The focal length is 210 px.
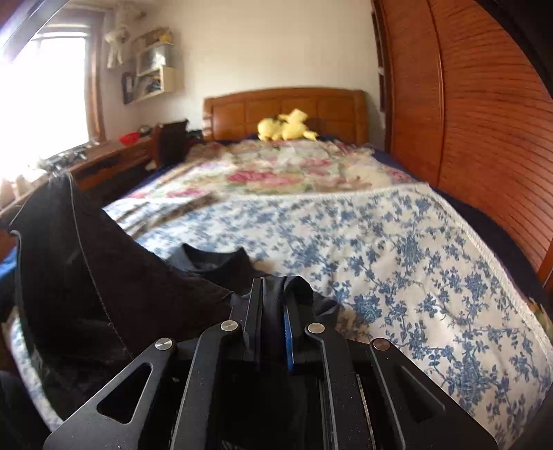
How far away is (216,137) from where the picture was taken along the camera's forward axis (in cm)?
174.7

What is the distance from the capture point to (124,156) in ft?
4.36

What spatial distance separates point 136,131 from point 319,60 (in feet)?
6.44

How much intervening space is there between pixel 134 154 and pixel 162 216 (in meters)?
1.29

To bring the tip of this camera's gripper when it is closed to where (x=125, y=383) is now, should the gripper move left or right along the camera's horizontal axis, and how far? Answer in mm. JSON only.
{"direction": "left", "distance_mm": 47}

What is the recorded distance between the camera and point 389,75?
1.00m

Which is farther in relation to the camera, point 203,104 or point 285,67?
point 203,104

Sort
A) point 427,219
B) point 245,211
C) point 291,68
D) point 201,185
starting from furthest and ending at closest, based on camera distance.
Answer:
1. point 291,68
2. point 201,185
3. point 245,211
4. point 427,219

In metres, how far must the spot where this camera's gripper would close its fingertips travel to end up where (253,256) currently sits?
0.31

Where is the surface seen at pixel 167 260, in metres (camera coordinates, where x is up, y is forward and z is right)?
(-0.064, 0.395, -0.211)

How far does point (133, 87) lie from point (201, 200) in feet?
6.35

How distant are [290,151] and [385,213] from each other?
0.96m

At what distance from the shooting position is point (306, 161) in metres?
1.16

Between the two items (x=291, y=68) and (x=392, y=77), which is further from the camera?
(x=291, y=68)

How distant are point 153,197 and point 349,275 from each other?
2.735ft

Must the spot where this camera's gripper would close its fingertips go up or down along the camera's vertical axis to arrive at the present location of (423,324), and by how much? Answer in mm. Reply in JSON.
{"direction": "down", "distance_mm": 103}

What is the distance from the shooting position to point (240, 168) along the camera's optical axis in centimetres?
113.3

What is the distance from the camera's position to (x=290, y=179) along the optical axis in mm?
883

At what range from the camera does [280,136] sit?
148.7cm

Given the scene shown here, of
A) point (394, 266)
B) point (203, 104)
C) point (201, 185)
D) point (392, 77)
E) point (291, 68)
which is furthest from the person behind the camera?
point (203, 104)

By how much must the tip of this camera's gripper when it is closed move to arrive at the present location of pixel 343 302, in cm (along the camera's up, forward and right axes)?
(-7.7, 17.3, 11.1)

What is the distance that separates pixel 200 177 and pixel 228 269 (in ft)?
2.66

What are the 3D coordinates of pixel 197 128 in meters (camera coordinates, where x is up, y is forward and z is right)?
(0.989, 1.835, -0.722)

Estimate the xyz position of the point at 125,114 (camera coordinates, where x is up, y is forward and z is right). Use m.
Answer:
(1.186, 1.579, -1.502)

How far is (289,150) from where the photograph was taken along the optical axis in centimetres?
134.8

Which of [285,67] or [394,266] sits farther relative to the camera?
[285,67]

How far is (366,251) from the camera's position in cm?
39.9
